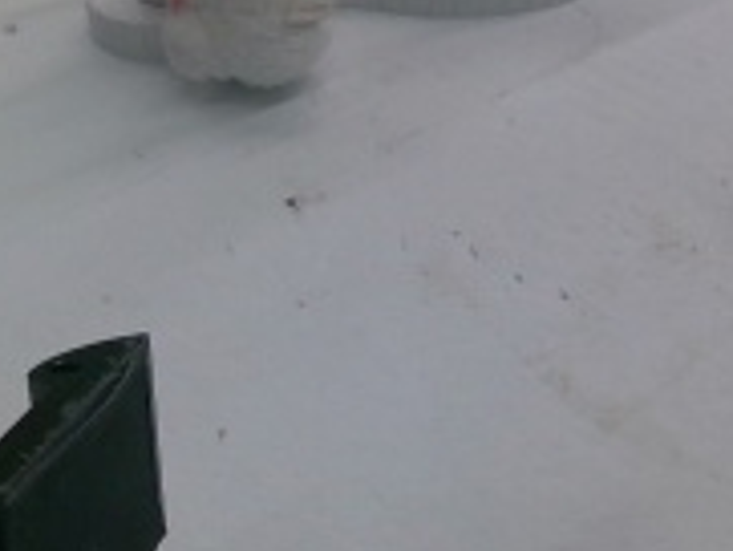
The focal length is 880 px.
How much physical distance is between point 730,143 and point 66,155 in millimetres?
224

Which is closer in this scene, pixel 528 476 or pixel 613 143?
pixel 528 476

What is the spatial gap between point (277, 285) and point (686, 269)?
0.12 metres

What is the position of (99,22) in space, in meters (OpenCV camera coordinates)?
(-0.099, -0.093, 0.335)

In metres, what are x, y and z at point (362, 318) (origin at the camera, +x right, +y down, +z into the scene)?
(-0.001, 0.012, 0.245)

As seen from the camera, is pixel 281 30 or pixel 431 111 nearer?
pixel 281 30

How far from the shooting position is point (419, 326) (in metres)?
0.24

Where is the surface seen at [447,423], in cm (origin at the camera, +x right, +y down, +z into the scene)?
(2.0, 3.7, 21.9)

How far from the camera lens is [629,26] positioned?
360 millimetres

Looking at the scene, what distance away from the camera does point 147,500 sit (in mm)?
97

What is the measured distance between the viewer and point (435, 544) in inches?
7.68

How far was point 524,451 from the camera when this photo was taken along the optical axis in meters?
0.21

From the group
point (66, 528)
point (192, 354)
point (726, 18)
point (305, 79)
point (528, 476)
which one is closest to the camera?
point (66, 528)

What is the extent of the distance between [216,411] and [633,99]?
19.6 centimetres

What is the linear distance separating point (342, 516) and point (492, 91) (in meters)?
0.18

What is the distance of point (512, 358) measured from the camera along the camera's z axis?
23.4cm

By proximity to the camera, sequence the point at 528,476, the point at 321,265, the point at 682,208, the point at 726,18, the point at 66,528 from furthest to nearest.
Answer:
the point at 726,18
the point at 682,208
the point at 321,265
the point at 528,476
the point at 66,528

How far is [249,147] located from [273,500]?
136 mm

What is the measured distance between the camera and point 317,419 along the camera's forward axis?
0.22 metres

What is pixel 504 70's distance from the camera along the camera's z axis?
13.16 inches

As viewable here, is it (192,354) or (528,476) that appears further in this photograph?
(192,354)

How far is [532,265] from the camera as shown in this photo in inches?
10.26

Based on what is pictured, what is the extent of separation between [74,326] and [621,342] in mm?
149
